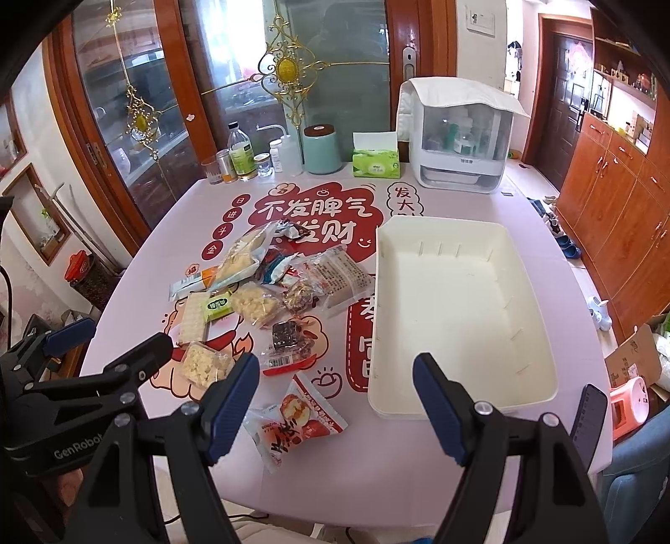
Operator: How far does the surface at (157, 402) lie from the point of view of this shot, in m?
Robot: 0.326 m
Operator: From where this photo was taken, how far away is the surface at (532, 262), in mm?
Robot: 432 mm
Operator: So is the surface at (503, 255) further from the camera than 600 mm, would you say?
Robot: no
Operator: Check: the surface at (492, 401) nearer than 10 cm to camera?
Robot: no
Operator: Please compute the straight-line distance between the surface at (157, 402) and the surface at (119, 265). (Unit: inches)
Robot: 60.0 in
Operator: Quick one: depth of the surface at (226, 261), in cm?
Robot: 45.8 cm
